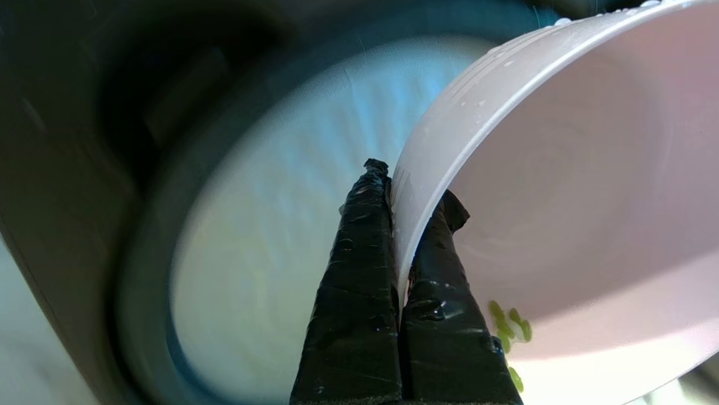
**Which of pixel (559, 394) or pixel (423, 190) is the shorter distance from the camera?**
pixel (423, 190)

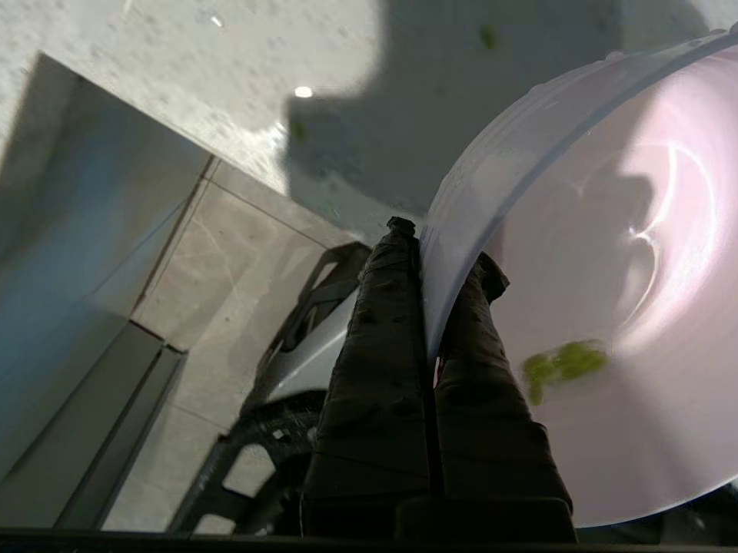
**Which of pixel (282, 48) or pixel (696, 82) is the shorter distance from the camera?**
pixel (696, 82)

